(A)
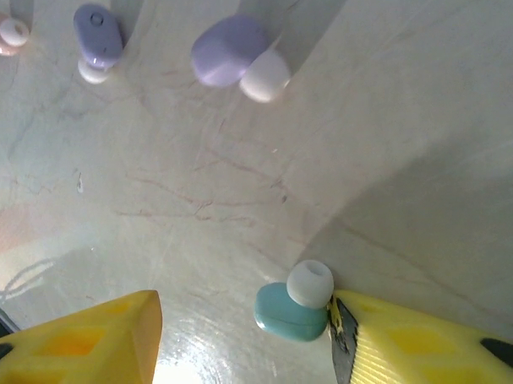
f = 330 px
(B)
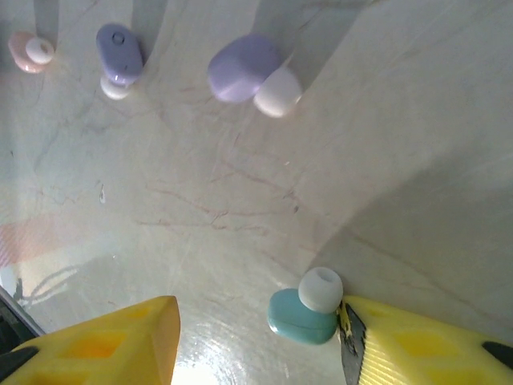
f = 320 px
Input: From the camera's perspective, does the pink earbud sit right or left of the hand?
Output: Left.
